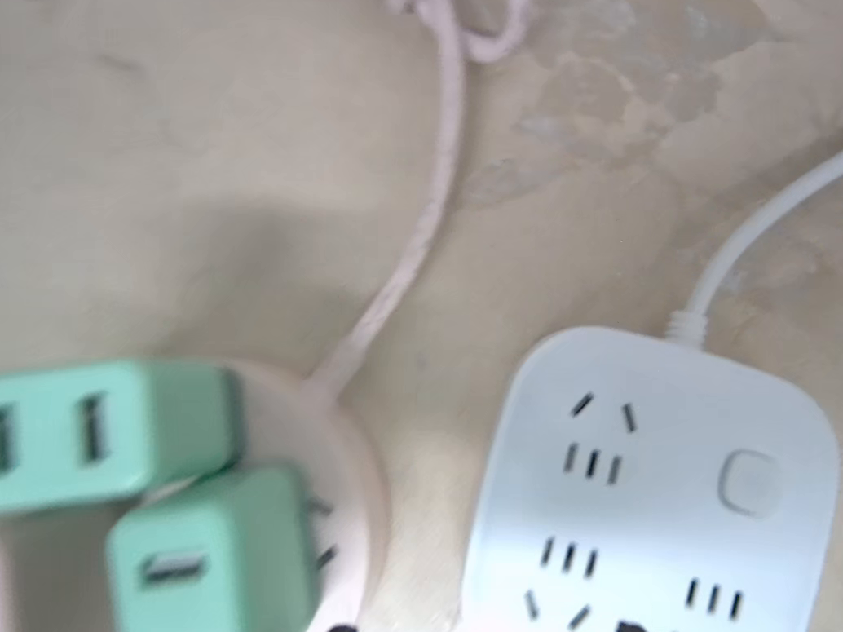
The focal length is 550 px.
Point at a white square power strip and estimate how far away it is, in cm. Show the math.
Position in the image: (661, 474)
Opposite edges: (482, 490), (820, 571)
Span in the image = sqrt((820 - 482)^2 + (571 - 490)^2) = 348 px
True span: about 9.7 cm
Depth = focal length * true span / span in the image = 550 * 9.7 / 348 = 15.3 cm
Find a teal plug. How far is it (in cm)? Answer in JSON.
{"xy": [90, 433], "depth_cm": 10.9}
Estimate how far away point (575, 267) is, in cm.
18.4
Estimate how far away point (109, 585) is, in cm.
13.2
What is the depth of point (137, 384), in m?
0.11
